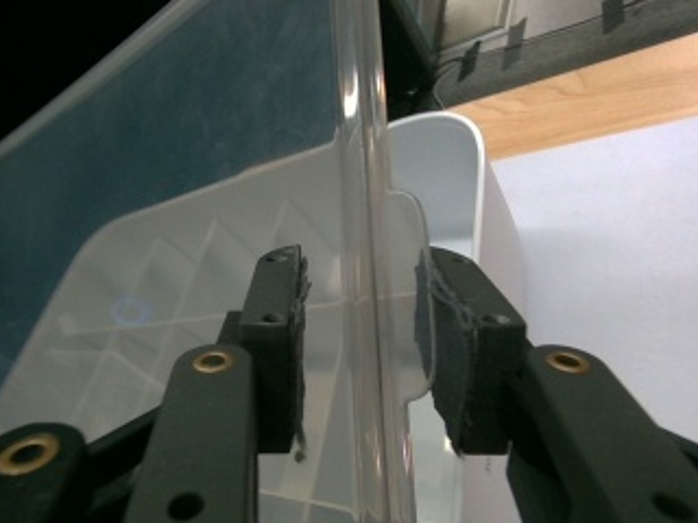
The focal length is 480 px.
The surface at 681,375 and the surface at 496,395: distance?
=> 13.9 cm
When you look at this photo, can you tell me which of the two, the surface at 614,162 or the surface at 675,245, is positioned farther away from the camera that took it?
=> the surface at 614,162
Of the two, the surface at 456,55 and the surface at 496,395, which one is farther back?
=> the surface at 456,55
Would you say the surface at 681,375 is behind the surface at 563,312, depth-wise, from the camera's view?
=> no
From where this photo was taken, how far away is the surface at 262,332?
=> 7.4 cm
